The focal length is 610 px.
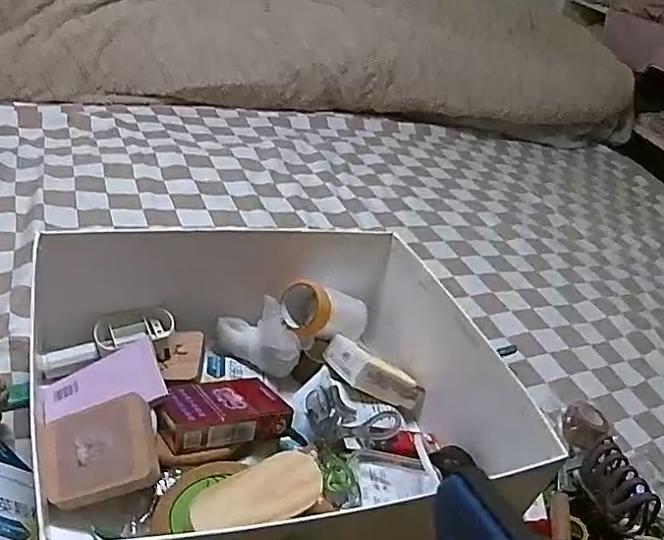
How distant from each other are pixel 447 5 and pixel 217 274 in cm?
112.5

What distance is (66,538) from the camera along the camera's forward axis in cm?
32.4

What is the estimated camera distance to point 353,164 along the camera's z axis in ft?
3.166

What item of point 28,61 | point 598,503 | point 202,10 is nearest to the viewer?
point 598,503

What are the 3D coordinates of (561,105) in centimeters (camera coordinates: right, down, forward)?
(54.9, -37.4, 130.2)

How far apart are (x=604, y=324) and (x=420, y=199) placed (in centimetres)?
33.4

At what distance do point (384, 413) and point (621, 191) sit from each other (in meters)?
1.023

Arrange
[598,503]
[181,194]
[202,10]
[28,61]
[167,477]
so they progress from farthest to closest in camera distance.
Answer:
[202,10], [28,61], [181,194], [598,503], [167,477]

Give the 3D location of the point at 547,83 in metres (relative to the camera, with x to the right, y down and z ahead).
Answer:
(0.515, -0.422, 1.289)

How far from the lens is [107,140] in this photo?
2.729 feet

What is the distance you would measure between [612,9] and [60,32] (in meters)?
1.435

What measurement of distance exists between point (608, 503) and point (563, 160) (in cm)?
100.4

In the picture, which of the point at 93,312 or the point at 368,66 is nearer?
the point at 93,312

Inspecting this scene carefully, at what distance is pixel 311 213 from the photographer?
783 millimetres

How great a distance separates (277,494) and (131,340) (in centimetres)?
18.2

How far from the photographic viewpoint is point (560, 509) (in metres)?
0.425

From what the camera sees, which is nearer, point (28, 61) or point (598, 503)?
point (598, 503)

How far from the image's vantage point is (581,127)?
137.3 cm

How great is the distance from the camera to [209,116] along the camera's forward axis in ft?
3.317

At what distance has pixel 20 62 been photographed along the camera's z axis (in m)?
0.868

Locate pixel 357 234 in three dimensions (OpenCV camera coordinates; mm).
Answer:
(22, -30, 521)

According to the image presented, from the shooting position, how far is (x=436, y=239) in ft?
2.685

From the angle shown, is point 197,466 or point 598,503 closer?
point 197,466
